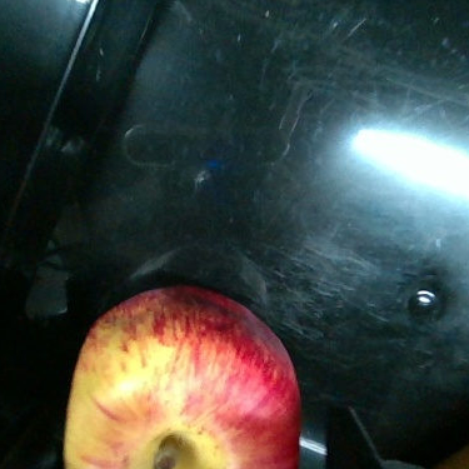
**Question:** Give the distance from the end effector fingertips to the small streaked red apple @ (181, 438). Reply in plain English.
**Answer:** The separation between the fingertips and the small streaked red apple @ (181, 438) measures 48 millimeters.

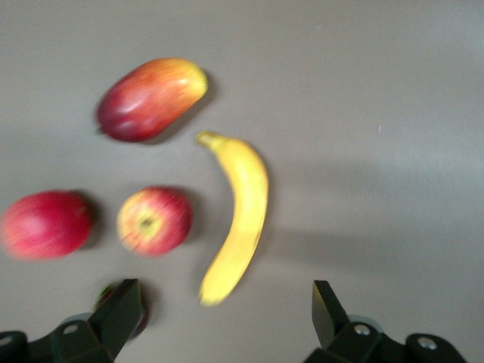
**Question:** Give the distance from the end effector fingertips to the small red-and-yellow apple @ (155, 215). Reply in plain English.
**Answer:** The separation between the fingertips and the small red-and-yellow apple @ (155, 215) measures 144 millimeters.

